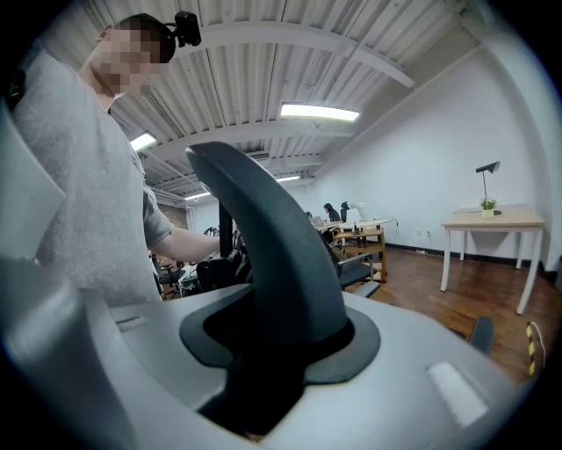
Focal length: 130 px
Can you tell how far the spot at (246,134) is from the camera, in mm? About 2081 mm from the camera.
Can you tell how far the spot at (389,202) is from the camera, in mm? About 2270 mm from the camera.
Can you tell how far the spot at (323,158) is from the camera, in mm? About 4009 mm from the camera.
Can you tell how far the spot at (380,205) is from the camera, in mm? About 2508 mm from the camera.
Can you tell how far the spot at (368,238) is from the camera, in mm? About 3047 mm from the camera.
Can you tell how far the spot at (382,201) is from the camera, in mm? About 2443 mm from the camera.
